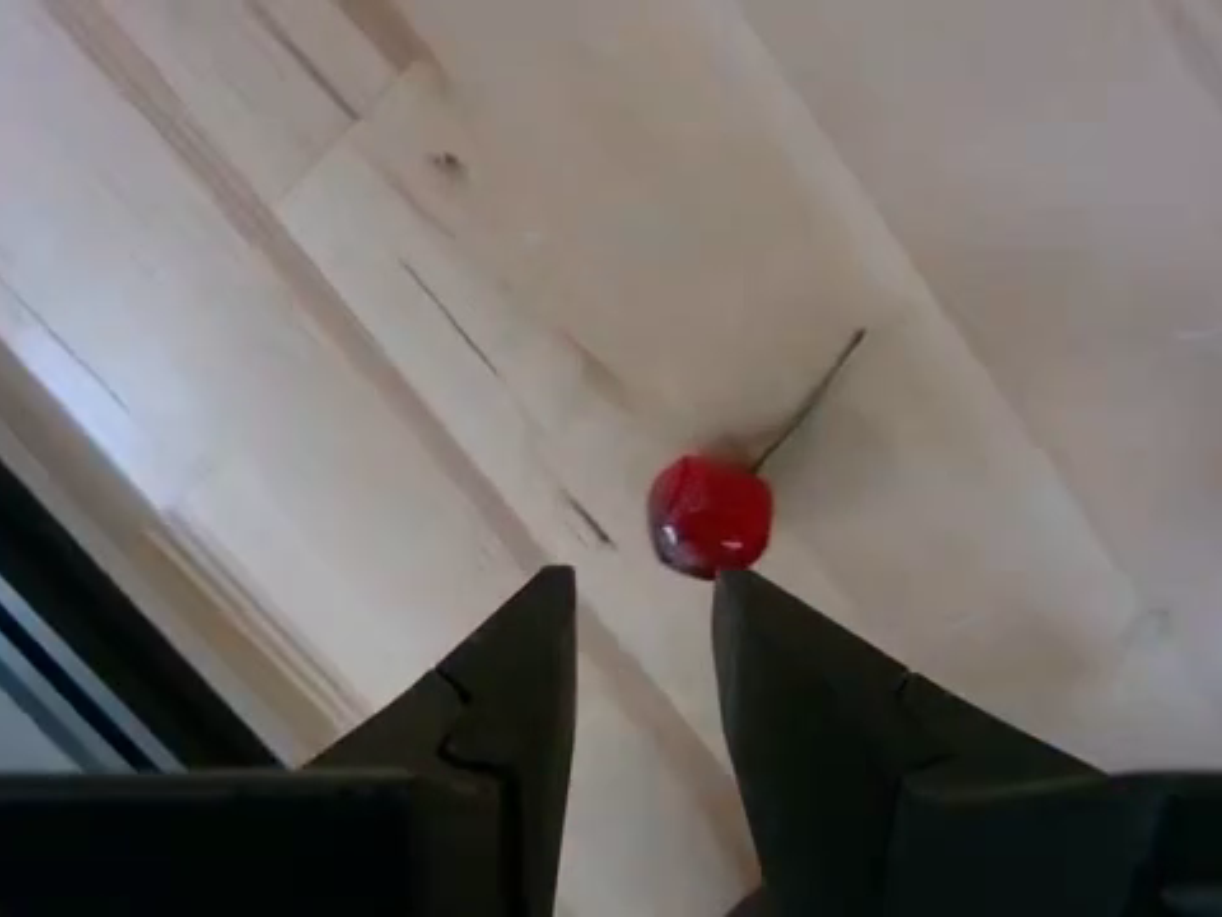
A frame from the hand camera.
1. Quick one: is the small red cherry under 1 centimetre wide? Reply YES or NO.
NO.
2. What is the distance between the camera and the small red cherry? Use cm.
14.6
